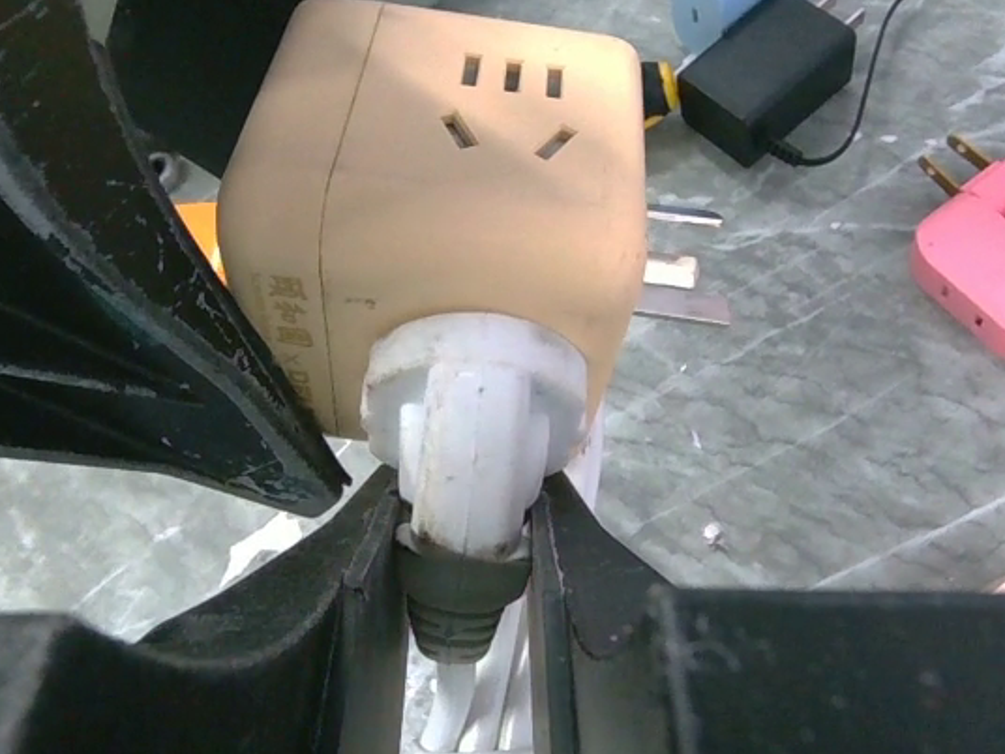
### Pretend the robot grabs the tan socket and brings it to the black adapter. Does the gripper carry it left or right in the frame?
right

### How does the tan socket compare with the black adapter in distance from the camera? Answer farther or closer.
closer

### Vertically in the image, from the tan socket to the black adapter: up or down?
up

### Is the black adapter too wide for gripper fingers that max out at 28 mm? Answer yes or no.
yes

